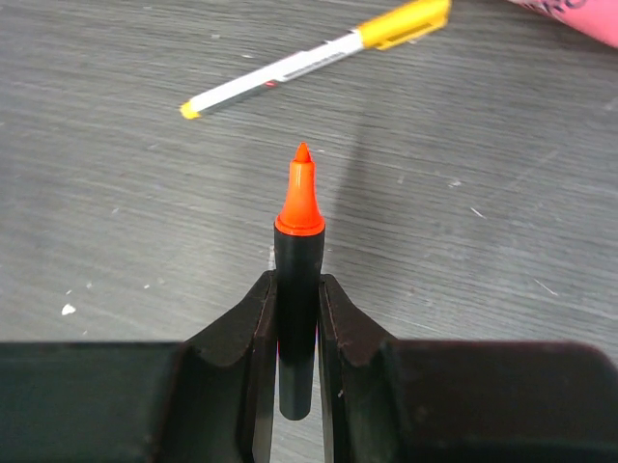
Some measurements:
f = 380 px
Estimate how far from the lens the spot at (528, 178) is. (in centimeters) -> Close to 17.5 centimeters.
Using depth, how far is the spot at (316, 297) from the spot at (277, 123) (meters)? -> Somewhere around 0.112 meters.
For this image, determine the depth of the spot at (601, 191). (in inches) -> 6.6 inches from the camera.
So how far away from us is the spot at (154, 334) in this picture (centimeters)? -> The depth is 24.1 centimeters.
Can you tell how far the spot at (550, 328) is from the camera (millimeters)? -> 182 millimeters from the camera.
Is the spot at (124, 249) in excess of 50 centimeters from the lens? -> No.
